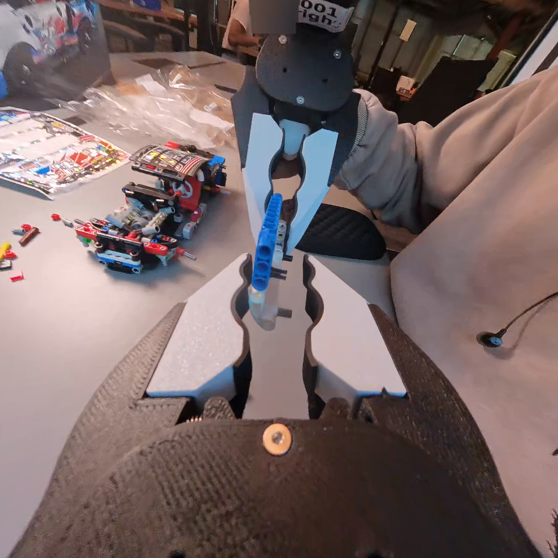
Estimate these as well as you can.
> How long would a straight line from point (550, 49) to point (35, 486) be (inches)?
They're about 36.7 inches apart.
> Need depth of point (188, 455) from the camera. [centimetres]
Close to 4.8 centimetres.
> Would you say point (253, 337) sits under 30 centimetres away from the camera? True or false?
True
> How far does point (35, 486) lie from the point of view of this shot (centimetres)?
12.9 centimetres.
